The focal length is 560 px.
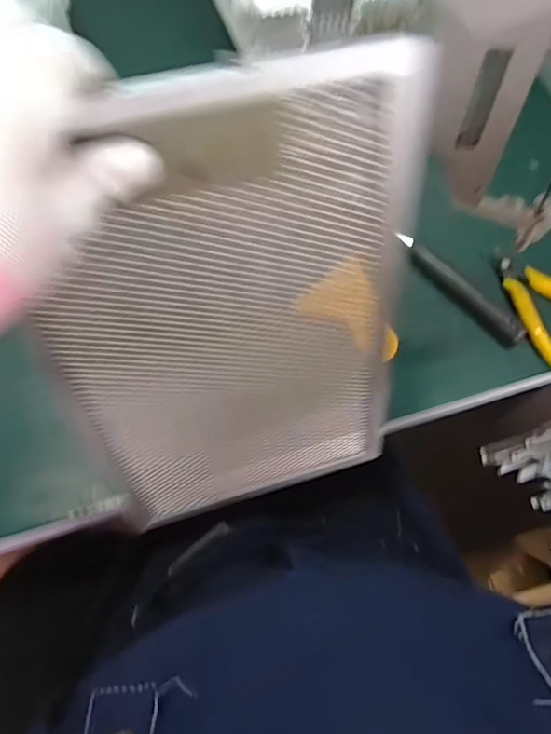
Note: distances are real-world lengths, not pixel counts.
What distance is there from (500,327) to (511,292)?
44 millimetres

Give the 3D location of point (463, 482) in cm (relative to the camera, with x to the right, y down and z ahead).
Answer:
(29.8, 18.4, 88.3)

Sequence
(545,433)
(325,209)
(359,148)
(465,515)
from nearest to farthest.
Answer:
(359,148)
(325,209)
(545,433)
(465,515)

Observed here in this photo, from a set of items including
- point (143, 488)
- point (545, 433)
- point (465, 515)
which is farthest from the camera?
point (465, 515)

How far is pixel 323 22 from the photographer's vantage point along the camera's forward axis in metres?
0.636

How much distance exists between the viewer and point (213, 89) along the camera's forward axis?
8.62 inches

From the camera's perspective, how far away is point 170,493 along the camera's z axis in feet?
1.479

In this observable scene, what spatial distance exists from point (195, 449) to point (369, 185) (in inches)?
9.91

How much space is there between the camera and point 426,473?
2.943 ft

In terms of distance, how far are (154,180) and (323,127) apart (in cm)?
8.0

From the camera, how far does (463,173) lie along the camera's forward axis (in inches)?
13.83

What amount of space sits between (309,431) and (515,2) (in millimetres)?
316

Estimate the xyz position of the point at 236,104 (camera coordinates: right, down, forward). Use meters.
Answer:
(-0.016, -0.109, 0.228)

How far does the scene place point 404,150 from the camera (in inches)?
10.25

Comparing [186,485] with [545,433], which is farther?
[545,433]

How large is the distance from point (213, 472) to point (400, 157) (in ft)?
0.961

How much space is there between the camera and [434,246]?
560mm

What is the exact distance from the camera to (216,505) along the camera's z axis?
47.6 cm

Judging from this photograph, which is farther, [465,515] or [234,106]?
[465,515]

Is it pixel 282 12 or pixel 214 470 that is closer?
pixel 214 470

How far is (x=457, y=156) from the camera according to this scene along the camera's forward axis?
0.342 metres

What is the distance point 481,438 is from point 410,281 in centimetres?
46.2

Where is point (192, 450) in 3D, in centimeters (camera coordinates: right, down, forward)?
(-6.5, 6.5, 43.9)
